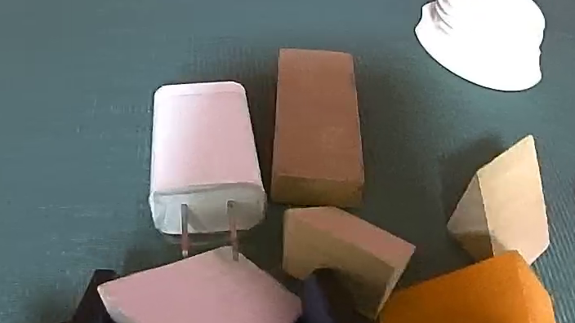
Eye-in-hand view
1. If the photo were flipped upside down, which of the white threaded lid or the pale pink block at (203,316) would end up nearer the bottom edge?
the white threaded lid
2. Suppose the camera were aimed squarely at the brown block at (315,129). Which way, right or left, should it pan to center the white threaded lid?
right
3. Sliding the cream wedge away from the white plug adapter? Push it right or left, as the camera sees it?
right
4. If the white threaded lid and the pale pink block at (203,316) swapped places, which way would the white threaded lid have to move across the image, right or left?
left
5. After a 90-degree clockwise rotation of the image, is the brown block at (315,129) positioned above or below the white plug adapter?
below
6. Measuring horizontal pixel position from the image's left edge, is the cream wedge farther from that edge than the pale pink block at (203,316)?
yes
